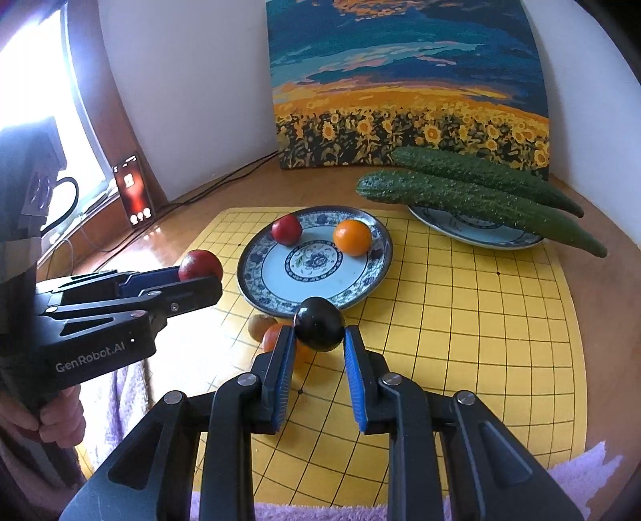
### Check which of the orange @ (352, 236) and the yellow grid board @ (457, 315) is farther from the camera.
The orange

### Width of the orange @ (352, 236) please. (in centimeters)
About 3.5 cm

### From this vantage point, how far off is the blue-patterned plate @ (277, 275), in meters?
About 0.230 m

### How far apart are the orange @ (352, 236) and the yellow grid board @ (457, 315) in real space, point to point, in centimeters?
About 10.9 cm

